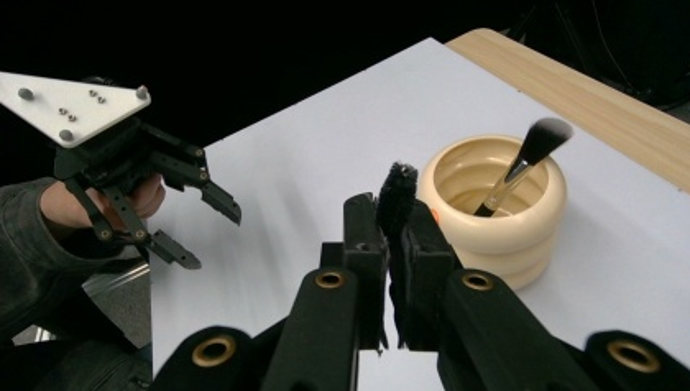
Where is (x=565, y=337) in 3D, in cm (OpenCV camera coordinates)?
(16.5, 10.6, 26.4)

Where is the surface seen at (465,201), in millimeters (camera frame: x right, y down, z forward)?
(108, 5, 320)

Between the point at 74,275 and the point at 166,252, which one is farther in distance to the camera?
the point at 74,275

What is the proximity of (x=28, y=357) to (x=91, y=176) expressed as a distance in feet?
1.023

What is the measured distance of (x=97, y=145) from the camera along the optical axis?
262 millimetres

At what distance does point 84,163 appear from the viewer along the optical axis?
10.42 inches

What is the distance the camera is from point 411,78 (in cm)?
52.2

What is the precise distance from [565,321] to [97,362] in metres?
0.492

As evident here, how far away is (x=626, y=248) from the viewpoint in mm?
292

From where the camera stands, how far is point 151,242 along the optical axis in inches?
10.54

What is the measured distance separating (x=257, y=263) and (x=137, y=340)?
102.3 cm

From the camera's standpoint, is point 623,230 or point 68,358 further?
point 68,358

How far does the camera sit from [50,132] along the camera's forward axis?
23.3cm

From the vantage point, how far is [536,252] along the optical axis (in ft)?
0.833

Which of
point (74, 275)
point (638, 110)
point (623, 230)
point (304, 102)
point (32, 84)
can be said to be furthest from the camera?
point (304, 102)

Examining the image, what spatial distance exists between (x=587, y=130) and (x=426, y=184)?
268 millimetres

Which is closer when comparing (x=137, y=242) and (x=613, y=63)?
(x=137, y=242)

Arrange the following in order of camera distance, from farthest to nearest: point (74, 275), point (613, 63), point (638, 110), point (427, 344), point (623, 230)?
point (613, 63) > point (638, 110) > point (74, 275) > point (623, 230) > point (427, 344)

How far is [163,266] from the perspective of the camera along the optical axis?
42.1cm

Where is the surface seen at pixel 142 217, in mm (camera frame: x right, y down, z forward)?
(-191, 21, 335)

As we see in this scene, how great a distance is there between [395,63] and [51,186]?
0.461 meters

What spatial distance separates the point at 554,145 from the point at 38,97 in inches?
13.48

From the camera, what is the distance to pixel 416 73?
52.5cm
